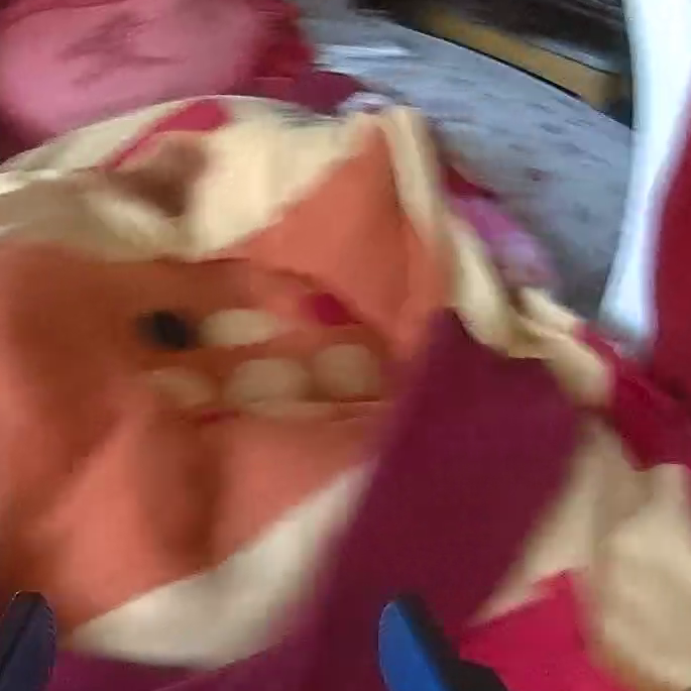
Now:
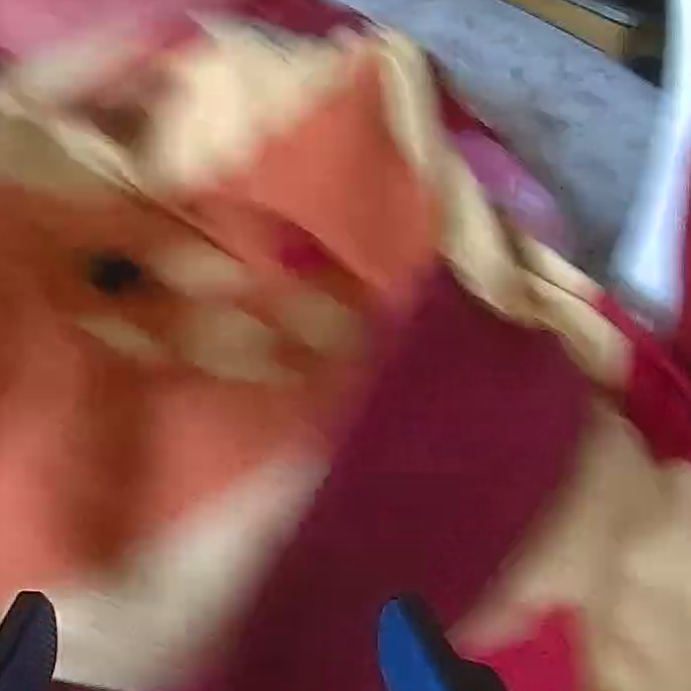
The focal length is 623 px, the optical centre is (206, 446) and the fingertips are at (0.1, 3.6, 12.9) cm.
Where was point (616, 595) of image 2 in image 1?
[612, 570]
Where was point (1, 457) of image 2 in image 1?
[87, 488]
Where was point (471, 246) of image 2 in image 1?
[475, 298]
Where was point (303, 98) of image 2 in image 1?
[320, 170]
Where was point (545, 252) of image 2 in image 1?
[537, 299]
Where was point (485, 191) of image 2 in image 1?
[485, 248]
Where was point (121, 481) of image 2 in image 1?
[198, 503]
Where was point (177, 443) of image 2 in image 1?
[244, 470]
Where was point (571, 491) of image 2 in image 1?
[569, 494]
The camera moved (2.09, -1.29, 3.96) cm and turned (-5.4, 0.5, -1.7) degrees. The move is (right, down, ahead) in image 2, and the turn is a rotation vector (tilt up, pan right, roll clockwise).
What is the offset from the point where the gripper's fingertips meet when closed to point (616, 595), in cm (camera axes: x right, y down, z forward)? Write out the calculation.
Match in image 1: (612, 570)
Lens distortion: large, but it mostly cancels out here
Corrected for the turn = (612, 570) rotated by (5.4, -0.5, 1.7) degrees = (595, 521)
Parallax in y = 521 − 595 = -74 px
Pixels from centre = 521 − 446 = 75 px
Depth = (focal length × move down − pixels from centre × move ahead) / parallax = (623 × (-1.29) − 75 × 3.96) / (-74) = (-803.67 − 297) / (-74) = -1100.67 / (-74) = 14.9 cm
Right of the camera ≈ 11.9 cm
Down from the camera ≈ 4.3 cm
From the fingertips = (right, down, depth) − fingertips = (11.9, 4.3, 14.9) − (0.1, 3.6, 12.9) = (11.8, 0.7, 2.0) cm
Between the fingers? no
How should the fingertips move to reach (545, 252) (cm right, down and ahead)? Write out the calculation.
Match in image 1: (537, 299)
Lens distortion: too large to triangulate
Depth by eye ≈ 26.2 cm
Right of the camera ≈ 16.6 cm
Down from the camera ≈ -9.5 cm
From the fingertips = (right, down, depth) − fingertips = (16.6, -9.5, 26.2) − (0.1, 3.6, 12.9) = (16.5, -13.1, 13.3) cm
Between the fingers? no
